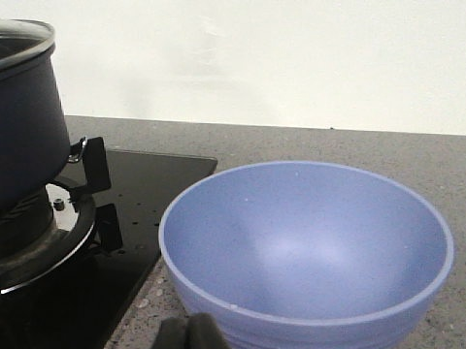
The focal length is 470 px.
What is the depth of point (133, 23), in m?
0.551
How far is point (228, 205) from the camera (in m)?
0.317
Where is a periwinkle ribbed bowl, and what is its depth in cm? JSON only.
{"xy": [316, 262], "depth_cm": 31.6}
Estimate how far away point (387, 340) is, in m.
0.208
